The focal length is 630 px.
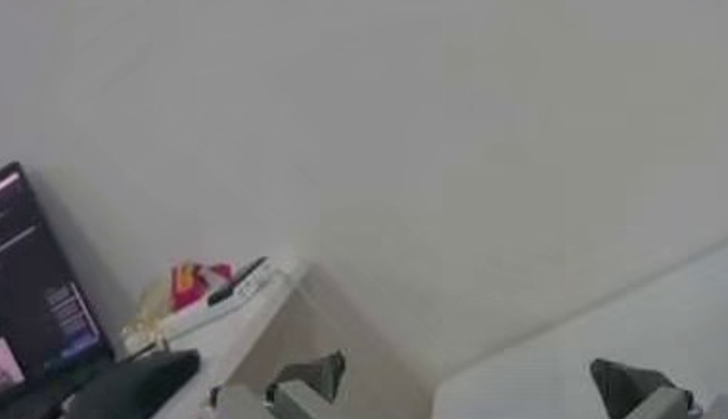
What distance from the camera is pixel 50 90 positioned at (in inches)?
29.09

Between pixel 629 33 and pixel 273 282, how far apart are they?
434mm

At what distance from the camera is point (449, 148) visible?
2.143 ft

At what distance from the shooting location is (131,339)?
70.8cm

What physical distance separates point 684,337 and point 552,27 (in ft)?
1.03

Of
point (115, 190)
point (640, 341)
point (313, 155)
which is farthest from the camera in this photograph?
point (115, 190)

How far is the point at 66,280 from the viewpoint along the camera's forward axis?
30.06 inches

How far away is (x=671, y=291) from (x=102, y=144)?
632 millimetres

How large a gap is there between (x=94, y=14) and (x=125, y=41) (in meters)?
0.04

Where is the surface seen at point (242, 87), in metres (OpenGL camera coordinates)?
(-0.126, 0.129, -0.687)

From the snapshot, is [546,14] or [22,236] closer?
[546,14]

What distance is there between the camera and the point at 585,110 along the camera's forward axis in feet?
2.00

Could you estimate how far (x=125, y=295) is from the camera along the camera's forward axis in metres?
0.79

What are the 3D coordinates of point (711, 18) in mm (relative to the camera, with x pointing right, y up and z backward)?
(329, 182, -559)

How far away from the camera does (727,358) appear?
18.49 inches

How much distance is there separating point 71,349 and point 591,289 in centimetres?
59.2

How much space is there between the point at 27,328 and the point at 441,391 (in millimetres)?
484

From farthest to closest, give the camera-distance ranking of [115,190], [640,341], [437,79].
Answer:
[115,190] > [437,79] > [640,341]

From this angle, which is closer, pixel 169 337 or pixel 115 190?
pixel 169 337

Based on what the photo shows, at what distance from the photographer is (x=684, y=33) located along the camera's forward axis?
0.57m

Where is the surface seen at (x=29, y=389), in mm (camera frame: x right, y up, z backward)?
(-386, -210, -785)

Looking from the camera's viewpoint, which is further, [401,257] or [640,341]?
[401,257]

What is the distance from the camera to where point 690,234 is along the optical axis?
0.62m
